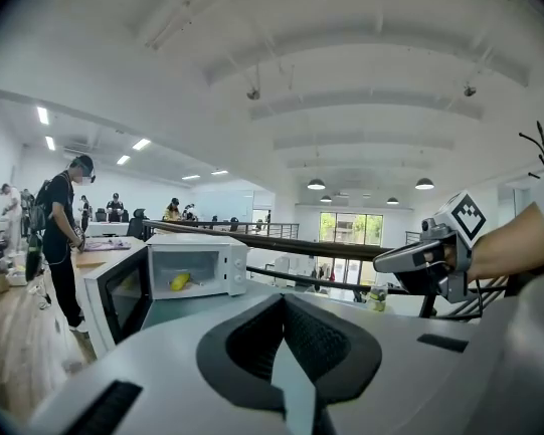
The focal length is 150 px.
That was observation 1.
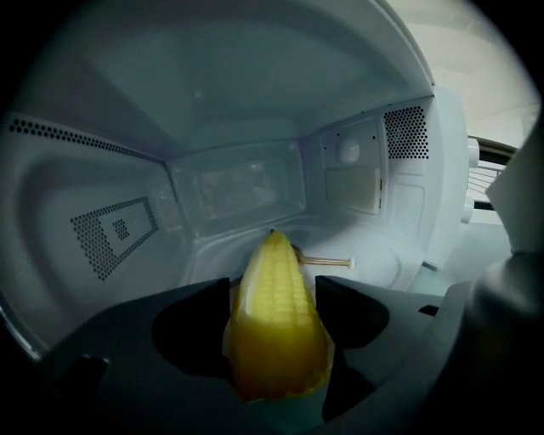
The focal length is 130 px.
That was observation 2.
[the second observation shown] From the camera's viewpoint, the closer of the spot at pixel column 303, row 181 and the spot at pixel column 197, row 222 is the spot at pixel column 197, row 222.
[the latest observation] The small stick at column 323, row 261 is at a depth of 0.16 meters.
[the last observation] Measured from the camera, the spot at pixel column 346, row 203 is 0.21 meters away.
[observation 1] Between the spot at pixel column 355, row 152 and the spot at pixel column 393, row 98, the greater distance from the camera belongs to the spot at pixel column 355, row 152.
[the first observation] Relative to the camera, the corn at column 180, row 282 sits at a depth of 0.58 meters.
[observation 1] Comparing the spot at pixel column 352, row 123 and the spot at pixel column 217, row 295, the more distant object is the spot at pixel column 352, row 123.
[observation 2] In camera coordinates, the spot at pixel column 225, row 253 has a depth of 0.21 meters.
